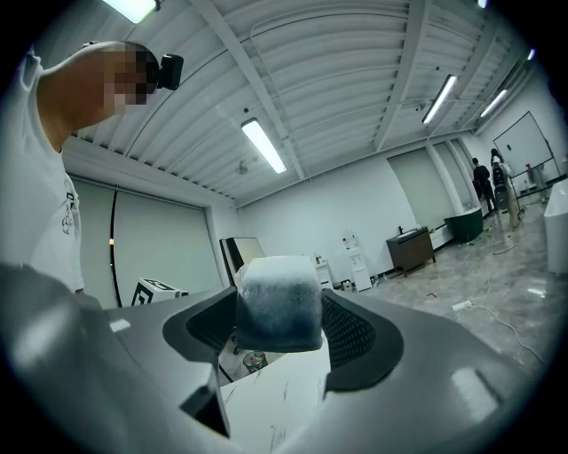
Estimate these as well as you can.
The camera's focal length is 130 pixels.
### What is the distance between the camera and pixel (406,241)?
The scene depth at pixel (406,241) is 2.02 meters.

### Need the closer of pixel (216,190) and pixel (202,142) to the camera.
Of pixel (202,142) and pixel (216,190), the one nearer the lens is pixel (202,142).

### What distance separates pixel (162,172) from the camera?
From the viewpoint of this photo, pixel (162,172) is 1.68 meters away.

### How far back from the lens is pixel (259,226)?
The z-distance from the camera to pixel (259,226) is 3.52 meters.

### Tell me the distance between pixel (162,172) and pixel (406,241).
The actual distance between pixel (162,172) and pixel (406,241) is close to 4.49 meters.

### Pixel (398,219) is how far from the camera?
Pixel (398,219) sits 2.48 meters from the camera.

